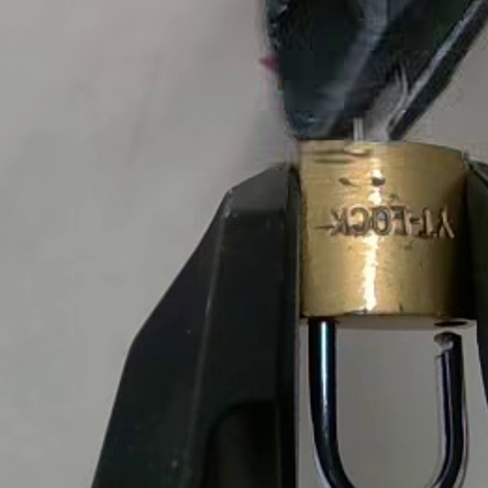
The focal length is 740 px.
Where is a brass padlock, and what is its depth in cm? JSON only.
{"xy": [378, 236], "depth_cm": 8.8}
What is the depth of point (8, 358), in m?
0.167
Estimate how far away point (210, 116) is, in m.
0.195
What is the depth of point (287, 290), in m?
0.069
